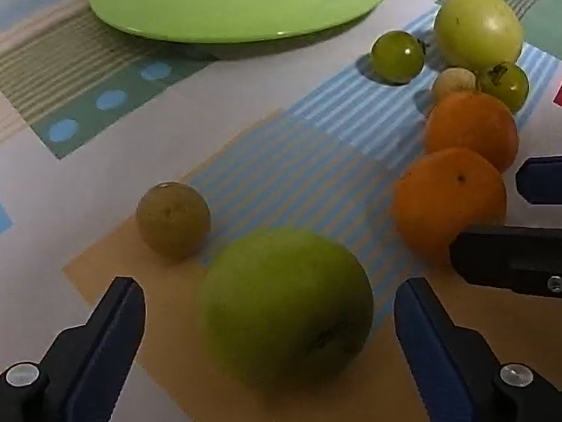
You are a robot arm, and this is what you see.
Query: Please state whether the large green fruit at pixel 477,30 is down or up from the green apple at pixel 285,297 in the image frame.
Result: up
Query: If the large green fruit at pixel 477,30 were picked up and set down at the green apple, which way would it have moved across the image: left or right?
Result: left
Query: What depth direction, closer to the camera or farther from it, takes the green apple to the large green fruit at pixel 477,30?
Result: farther
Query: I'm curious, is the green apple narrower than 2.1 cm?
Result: no
